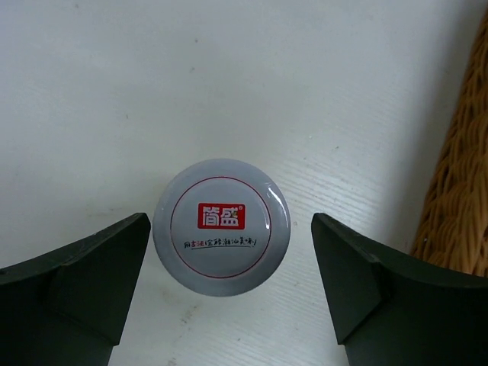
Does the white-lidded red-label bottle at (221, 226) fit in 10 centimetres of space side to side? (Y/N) Y.
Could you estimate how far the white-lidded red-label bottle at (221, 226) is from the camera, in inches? 5.1 inches.
